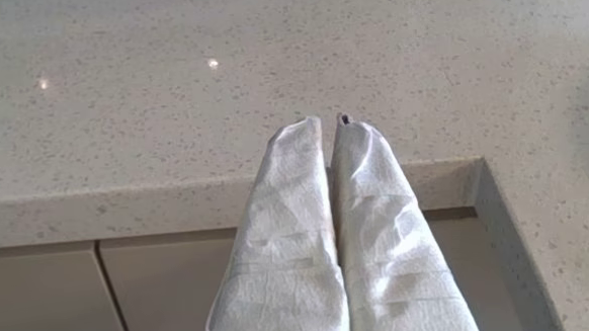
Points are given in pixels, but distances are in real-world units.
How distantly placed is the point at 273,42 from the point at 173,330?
21.4 cm

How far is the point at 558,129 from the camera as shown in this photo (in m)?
0.368

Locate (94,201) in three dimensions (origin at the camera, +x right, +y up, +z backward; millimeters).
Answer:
(-108, -19, -343)

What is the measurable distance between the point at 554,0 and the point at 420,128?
17.2 centimetres

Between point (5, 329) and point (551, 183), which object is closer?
point (551, 183)

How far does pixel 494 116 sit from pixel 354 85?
8.3 centimetres

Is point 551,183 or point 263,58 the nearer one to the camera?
point 551,183

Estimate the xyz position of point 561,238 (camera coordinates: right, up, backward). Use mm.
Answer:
(126, -34, -314)

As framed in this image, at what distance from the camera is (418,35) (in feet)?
1.433

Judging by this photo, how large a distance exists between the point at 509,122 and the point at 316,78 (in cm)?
11.7

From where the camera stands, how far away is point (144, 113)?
15.16 inches

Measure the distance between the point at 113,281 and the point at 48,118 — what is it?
111 mm

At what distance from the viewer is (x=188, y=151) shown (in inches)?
14.22

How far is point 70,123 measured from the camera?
37.9 centimetres

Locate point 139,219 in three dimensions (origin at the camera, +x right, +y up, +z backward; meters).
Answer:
(-0.086, -0.029, -0.355)

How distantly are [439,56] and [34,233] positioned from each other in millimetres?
267

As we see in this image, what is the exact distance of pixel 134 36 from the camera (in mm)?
441

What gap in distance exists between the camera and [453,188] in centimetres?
35.9

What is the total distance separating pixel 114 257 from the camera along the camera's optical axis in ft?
1.300

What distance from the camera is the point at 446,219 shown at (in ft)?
1.228
